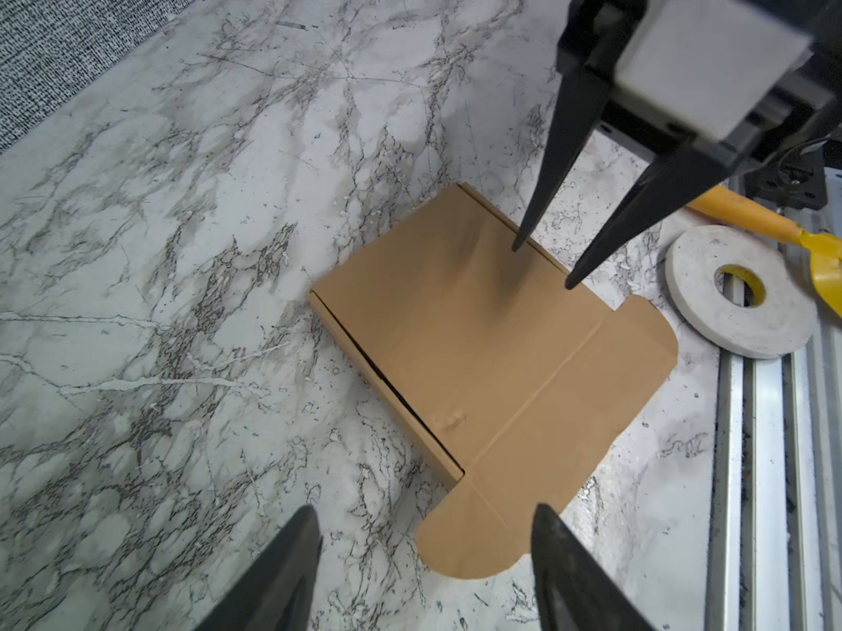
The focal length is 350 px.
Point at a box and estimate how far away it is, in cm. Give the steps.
Location: (513, 373)
Edges: (331, 272), (590, 474)
Apparent size = sqrt((590 - 331)^2 + (474 - 272)^2) = 328 px
Physical size ≈ 19.8 cm
Distance = focal length * physical size / apparent size = 350 * 19.8 / 328 = 21.1 cm
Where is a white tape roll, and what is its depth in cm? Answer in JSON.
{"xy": [762, 332], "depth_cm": 28.5}
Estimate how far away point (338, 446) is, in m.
0.254
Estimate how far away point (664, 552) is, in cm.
23.1
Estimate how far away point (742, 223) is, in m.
0.321
